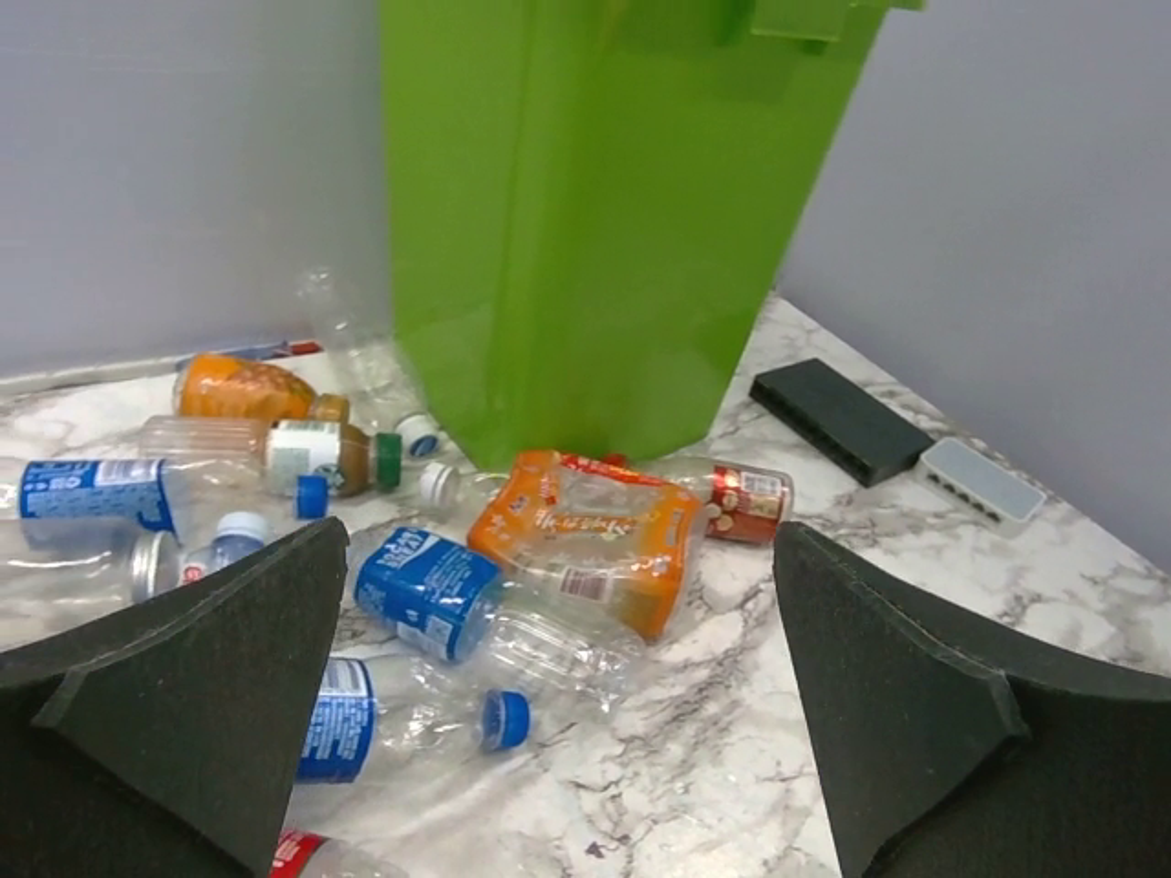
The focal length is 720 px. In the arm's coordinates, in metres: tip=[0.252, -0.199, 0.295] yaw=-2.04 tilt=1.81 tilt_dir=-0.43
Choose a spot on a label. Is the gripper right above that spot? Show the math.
Label: pixel (343, 721)
Where the gripper would land: below the picture
Gap right in the picture ~ -0.072 m
Gap up in the picture ~ 0.078 m
Picture right, in the arm's axes = (cos(yaw), sin(yaw)) = (cos(-2.04), sin(-2.04)) = (-0.452, -0.892)
Picture up, in the arm's axes = (-sin(yaw), cos(yaw)) = (0.892, -0.452)
Move = gap right * picture right + gap up * picture up = -0.072 * (-0.452, -0.892) + 0.078 * (0.892, -0.452) = (0.102, 0.029) m
Target = tip + move = (0.252, -0.199) + (0.102, 0.029) = (0.354, -0.170) m
Distance to move = sqrt(0.102**2 + 0.029**2) = 0.106 m
Lined up (within 0.02 m)? 0.106 >= 0.02, so no
